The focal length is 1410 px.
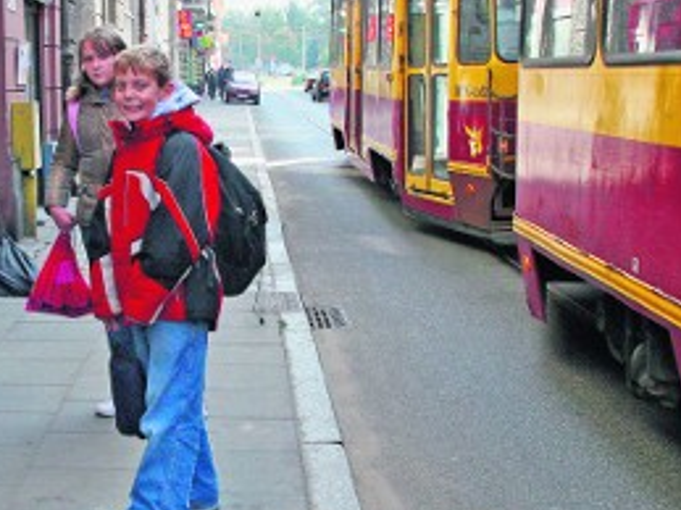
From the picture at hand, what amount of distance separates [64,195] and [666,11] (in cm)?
266

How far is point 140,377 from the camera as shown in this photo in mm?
4999

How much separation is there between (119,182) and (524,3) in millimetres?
4436

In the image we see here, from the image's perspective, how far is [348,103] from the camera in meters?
21.6

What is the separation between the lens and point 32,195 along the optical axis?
12.6 meters

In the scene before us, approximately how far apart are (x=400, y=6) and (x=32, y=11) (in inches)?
152

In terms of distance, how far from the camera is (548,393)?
7.59 metres

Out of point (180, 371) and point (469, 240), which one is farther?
point (469, 240)

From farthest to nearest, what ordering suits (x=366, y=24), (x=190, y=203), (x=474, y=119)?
(x=366, y=24) → (x=474, y=119) → (x=190, y=203)

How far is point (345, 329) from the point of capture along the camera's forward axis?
9450 millimetres

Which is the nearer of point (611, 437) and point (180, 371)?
point (180, 371)

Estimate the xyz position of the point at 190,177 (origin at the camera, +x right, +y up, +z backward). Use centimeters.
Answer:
(-49, 25, -458)

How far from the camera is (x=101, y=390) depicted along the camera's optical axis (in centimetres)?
716

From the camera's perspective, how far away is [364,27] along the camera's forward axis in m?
18.7

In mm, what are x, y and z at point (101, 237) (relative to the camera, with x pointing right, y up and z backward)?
(-828, 60, -4839)

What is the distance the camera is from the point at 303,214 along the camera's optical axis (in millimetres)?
16792

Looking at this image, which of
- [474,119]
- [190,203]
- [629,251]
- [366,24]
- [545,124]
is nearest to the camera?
[190,203]

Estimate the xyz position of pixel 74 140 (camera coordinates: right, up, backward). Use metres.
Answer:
(-1.20, 0.52, -6.34)

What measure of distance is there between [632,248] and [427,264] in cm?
646

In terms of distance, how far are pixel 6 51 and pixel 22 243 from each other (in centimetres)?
171

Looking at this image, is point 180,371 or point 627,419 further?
point 627,419

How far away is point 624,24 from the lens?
6.35 meters

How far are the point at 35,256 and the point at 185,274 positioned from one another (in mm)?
7751
